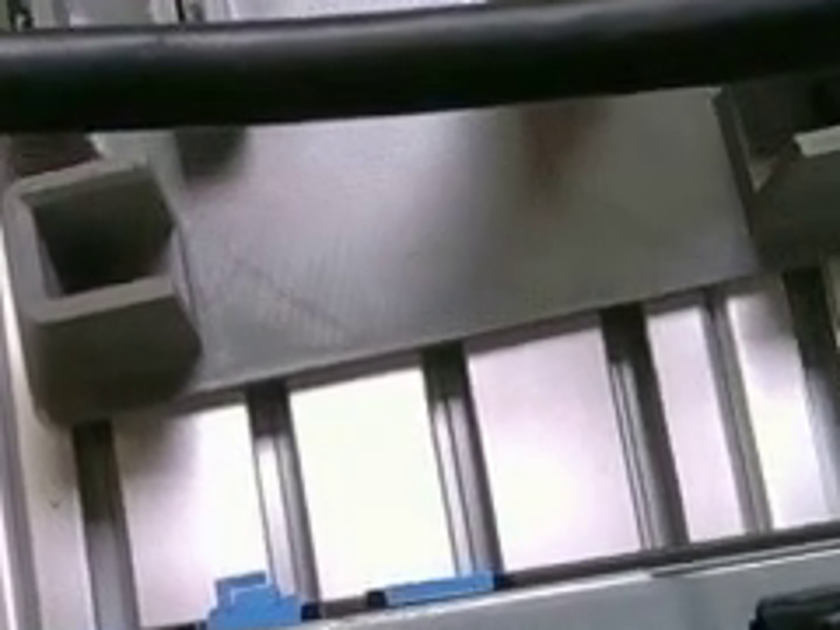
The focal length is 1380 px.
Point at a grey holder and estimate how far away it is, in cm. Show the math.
Position in the image: (99, 288)
Edges: (17, 303), (182, 272)
Size in pixels = √((182 - 17)² + (303 - 272)²) = 168 px
True size ≈ 3.3 cm
Depth = focal length · true size / size in pixels = 1380 · 3.3 / 168 = 27.1 cm
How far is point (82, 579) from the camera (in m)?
0.302
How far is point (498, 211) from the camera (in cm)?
30.0
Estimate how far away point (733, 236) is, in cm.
29.6
